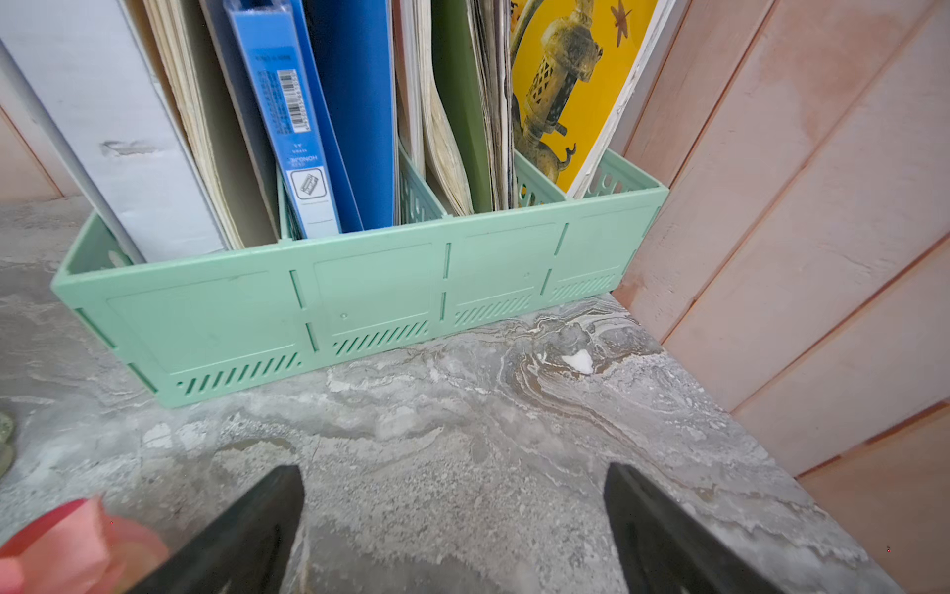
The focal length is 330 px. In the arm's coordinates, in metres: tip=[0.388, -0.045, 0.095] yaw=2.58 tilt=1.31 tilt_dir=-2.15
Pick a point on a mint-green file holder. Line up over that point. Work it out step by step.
Mint-green file holder: at (215, 324)
Where the gripper would land: (446, 562)
Error right in the picture ≈ -0.116 m
Error up in the picture ≈ 0.072 m
Picture right, in the arm's axes = (cos(yaw), sin(yaw)) = (cos(2.58), sin(2.58)) = (-0.846, 0.533)
Picture up, in the arm's axes = (-sin(yaw), cos(yaw)) = (-0.533, -0.846)
Move = error right × picture right + error up × picture up = -0.116 × (-0.846, 0.533) + 0.072 × (-0.533, -0.846) = (0.060, -0.123) m
Target = tip + move = (0.388, -0.045) + (0.060, -0.123) = (0.448, -0.168) m
Distance to move = √(0.060² + (-0.123)²) = 0.137 m
Lined up to begin with (within 0.02 m)? 0.137 ≥ 0.02, so no
